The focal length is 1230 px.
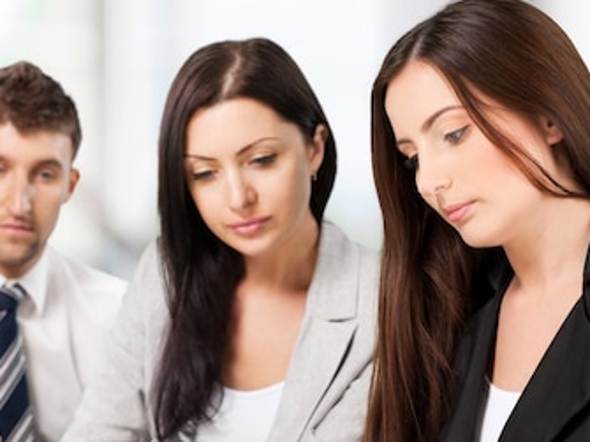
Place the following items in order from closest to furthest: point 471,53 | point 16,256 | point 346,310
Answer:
point 471,53, point 346,310, point 16,256

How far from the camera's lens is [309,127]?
2.15 meters

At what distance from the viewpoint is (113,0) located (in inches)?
175

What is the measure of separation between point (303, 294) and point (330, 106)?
1937mm

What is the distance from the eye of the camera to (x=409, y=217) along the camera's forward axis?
67.3 inches

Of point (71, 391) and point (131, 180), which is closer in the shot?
point (71, 391)

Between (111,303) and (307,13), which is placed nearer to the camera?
(111,303)

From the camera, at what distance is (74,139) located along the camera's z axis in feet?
8.66

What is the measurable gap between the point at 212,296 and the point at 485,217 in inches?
30.1

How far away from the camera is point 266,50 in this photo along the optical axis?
212cm

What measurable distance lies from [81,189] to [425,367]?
9.88 ft

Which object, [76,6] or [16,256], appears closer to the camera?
[16,256]

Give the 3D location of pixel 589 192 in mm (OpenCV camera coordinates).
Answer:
(360, -34, 1547)

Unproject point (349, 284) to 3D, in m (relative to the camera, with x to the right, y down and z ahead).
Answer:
(0.09, 0.11, 2.09)

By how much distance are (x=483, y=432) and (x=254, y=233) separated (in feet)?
1.92

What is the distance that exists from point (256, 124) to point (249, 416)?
1.61 feet

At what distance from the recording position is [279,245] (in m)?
2.11

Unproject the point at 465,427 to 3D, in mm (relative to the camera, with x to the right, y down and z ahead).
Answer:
(218, 264, 1588)

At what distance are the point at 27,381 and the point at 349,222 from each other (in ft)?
5.79

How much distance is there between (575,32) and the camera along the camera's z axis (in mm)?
3660

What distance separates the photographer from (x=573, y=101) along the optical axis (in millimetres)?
1499

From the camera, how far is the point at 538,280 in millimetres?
1622

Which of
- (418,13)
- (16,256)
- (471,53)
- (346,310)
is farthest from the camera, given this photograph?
(418,13)
